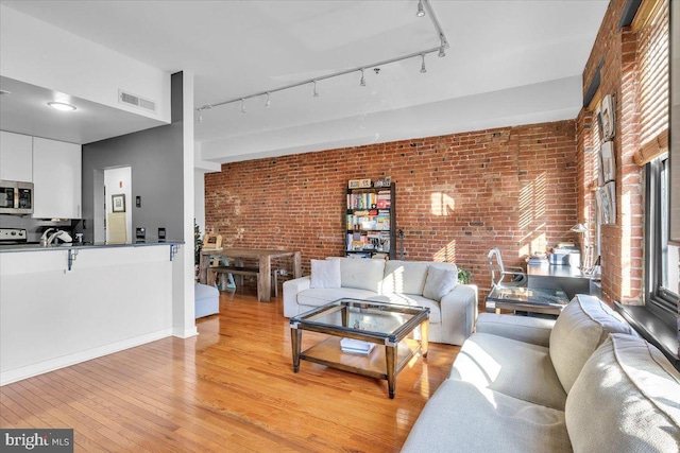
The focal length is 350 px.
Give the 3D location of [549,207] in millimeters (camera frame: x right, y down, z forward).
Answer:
(2802, -255, 4660)

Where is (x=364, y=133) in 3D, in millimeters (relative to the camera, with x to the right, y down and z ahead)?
(382, -1431, 5340)

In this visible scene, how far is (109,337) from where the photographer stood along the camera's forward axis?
3.36 m

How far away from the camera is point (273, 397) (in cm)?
245

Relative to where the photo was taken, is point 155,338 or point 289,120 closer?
point 155,338

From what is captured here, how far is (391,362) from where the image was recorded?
2.41m

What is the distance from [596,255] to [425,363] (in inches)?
93.2

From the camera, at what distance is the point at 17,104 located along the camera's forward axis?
3.39 m

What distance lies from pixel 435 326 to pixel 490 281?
1.98 meters

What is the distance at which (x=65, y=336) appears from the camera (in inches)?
120

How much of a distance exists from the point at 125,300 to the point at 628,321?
161 inches

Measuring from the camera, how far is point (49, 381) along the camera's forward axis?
2721 millimetres

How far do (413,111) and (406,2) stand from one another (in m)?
2.36

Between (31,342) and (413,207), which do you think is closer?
(31,342)

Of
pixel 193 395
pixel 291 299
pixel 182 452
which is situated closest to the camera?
pixel 182 452

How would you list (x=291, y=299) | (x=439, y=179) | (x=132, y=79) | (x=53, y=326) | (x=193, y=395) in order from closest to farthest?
(x=193, y=395) < (x=53, y=326) < (x=132, y=79) < (x=291, y=299) < (x=439, y=179)

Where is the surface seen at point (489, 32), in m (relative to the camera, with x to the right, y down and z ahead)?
(1.32, -1.71, 3.07)

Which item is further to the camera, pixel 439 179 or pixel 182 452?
pixel 439 179

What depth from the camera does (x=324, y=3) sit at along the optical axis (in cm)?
269

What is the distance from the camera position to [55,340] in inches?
117

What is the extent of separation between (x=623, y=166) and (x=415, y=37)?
197cm

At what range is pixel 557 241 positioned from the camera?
15.2 feet

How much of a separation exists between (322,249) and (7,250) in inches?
171
